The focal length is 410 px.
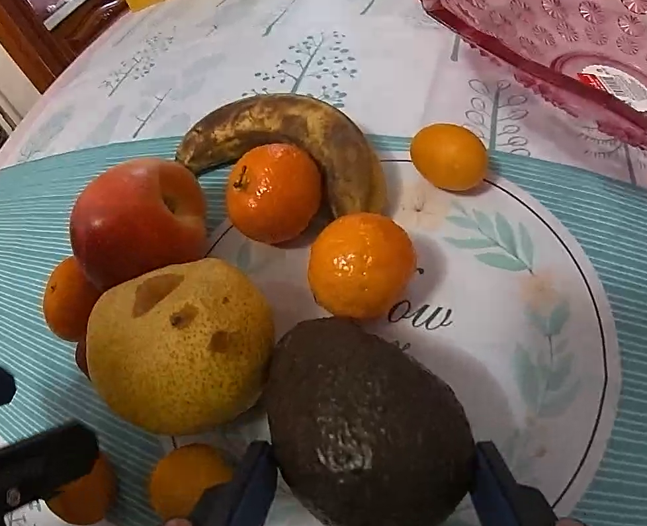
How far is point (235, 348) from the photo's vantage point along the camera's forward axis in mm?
120

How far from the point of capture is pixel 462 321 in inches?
6.00

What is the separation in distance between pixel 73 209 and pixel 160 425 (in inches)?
4.32

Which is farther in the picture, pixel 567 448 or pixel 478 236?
pixel 478 236

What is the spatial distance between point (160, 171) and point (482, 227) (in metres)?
0.147

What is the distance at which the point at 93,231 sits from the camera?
0.509 feet

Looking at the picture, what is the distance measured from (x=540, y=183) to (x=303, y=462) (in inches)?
6.57

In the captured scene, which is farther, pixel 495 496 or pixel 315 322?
pixel 315 322

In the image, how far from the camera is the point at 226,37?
1.117 feet

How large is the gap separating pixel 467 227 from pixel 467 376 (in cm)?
6.8

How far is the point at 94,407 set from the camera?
0.577 ft

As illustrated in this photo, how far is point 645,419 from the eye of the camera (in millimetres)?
112

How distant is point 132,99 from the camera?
12.81 inches

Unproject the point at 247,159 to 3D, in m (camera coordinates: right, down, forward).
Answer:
(-0.033, -0.046, 0.171)

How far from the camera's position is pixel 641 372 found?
122 mm

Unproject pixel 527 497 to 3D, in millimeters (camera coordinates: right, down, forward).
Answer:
(46, 52, 71)

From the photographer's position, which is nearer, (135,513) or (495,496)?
(495,496)

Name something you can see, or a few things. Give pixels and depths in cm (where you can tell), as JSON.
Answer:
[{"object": "small orange", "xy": [449, 155], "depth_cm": 16.6}, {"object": "dark avocado", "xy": [366, 427], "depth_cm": 9.5}, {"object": "white plate", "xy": [561, 311], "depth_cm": 14.4}, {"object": "pink glass fruit dish", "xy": [635, 45]}]
